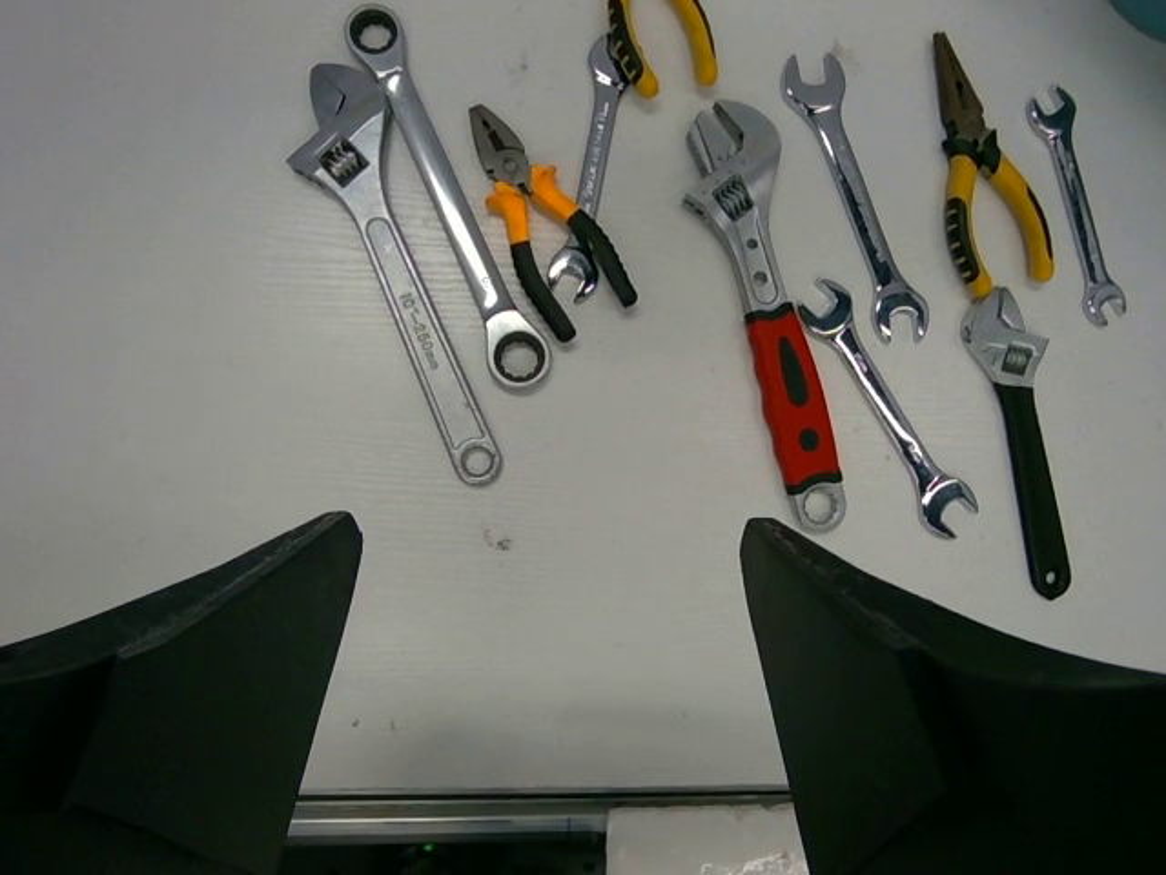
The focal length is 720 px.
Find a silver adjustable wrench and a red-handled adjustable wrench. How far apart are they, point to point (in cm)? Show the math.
Silver adjustable wrench: at (341, 159), depth ≈ 38.5 cm
Red-handled adjustable wrench: at (735, 144), depth ≈ 41.4 cm
Difference in the image plane ≈ 22.2 cm
Depth difference = 41.4 - 38.5 = 2.9 cm
Distance = √(difference in the image plane² + depth difference²) = √(22.2² + 2.9²) = 22.4 cm
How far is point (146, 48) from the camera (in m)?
0.387
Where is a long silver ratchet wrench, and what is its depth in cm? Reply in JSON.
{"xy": [516, 347], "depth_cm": 40.3}
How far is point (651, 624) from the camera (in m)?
0.406
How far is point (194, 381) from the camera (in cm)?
38.5
